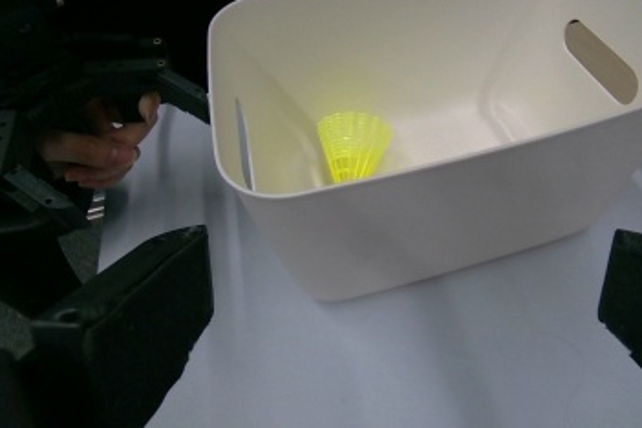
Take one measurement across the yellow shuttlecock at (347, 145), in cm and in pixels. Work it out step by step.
Real span ≈ 6.3 cm
Edge pixels: (322, 153), (392, 133)
Span in pixels = √((392 - 322)² + (153 - 133)²) = 73 px
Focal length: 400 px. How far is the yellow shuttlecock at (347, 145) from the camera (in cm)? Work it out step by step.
Depth = focal length · real span / span in pixels = 400 · 6.3 / 73 = 34.5 cm
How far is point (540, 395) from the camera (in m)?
0.252
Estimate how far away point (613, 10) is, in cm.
25.5
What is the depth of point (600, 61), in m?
0.407
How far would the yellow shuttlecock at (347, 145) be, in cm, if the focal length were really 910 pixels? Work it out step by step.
Depth = focal length · real span / span in pixels = 910 · 6.3 / 73 = 78.5 cm
